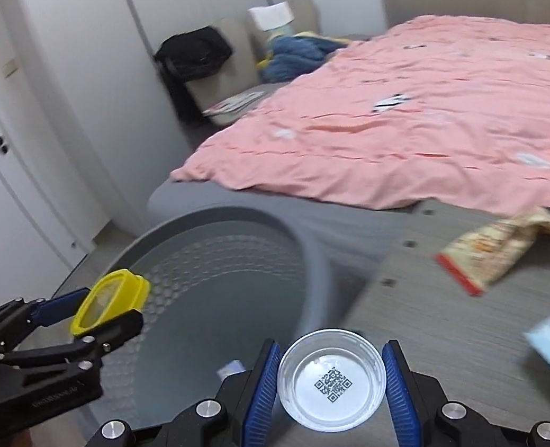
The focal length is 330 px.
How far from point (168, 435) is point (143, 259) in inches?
12.36

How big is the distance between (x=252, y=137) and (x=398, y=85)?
0.426 metres

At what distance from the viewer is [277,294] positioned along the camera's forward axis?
1.205ft

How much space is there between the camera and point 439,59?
3.013ft

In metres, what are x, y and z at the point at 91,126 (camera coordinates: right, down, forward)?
(-0.897, -0.485, 1.348)

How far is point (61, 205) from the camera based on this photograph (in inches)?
68.97

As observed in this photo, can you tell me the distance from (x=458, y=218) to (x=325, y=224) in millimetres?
281

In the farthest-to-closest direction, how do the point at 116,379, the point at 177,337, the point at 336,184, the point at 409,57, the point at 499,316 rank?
1. the point at 409,57
2. the point at 336,184
3. the point at 177,337
4. the point at 116,379
5. the point at 499,316

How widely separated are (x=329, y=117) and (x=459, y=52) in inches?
27.52

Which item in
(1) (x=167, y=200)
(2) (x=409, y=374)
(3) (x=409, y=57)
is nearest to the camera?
(2) (x=409, y=374)

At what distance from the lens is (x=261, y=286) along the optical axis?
378 millimetres

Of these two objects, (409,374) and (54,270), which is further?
(54,270)

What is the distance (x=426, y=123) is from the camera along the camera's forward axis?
582 mm

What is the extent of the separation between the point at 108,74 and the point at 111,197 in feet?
2.194

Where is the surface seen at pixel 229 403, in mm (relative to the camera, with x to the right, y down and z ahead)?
(-14, 49, 79)

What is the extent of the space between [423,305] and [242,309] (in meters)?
0.253

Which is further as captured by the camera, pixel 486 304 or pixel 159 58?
pixel 159 58

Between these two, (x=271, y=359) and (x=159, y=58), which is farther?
(x=159, y=58)

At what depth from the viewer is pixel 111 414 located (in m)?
0.239

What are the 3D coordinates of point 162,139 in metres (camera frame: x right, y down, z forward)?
(-0.617, -0.463, 1.651)

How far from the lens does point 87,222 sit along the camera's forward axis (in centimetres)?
191.3

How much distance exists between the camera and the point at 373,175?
1.707ft

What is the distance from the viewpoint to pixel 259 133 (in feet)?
2.729
